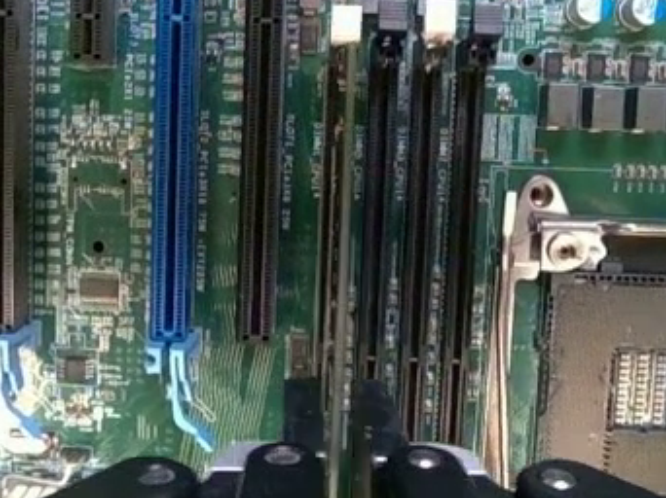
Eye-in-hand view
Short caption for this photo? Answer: Robot gripper working over a green motherboard
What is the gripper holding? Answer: It is holding a thin, upright board, seen edge-on, at one of the slots.
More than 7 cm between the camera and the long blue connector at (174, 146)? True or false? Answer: True.
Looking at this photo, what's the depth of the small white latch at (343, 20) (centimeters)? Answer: About 16.2 cm.
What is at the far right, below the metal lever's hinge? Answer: It is a processor socket in a metal frame.
